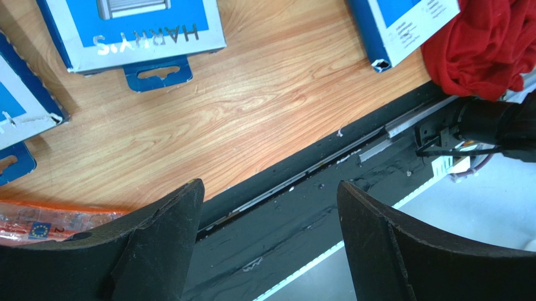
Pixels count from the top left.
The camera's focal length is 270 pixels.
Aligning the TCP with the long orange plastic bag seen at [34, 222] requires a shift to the left.
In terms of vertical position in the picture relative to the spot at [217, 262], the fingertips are further up.
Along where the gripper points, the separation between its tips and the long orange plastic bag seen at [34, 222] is 1.1 centimetres.
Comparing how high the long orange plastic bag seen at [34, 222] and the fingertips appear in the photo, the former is lower.
